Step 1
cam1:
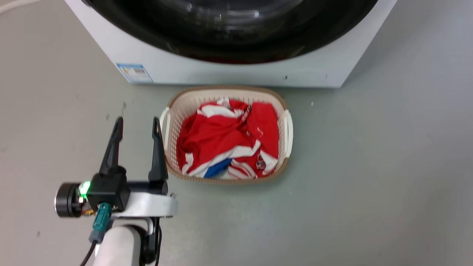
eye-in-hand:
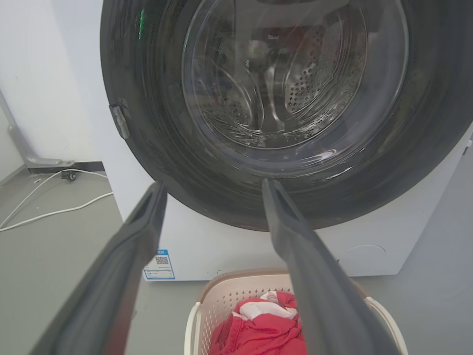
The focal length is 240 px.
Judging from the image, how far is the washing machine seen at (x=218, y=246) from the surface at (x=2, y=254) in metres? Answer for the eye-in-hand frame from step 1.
0.728 m
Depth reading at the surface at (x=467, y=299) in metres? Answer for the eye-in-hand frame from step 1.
0.561 m
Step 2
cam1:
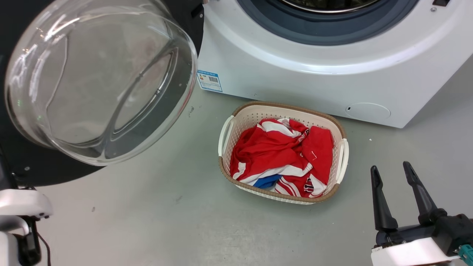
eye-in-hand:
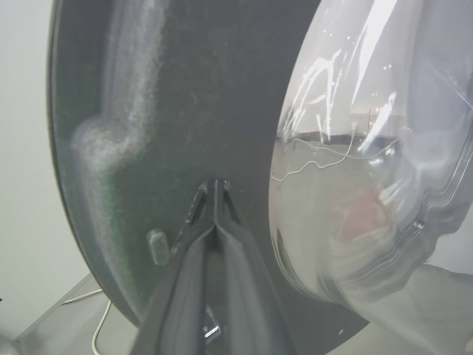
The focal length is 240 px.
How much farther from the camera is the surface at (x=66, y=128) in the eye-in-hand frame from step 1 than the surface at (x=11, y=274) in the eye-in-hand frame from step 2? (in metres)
0.505 m
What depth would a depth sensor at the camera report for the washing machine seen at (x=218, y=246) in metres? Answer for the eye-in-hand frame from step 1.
0.515 m
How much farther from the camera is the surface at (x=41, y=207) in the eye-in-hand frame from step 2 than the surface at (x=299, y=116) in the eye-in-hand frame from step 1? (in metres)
0.067 m
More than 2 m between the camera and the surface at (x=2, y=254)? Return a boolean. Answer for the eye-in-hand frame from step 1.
false
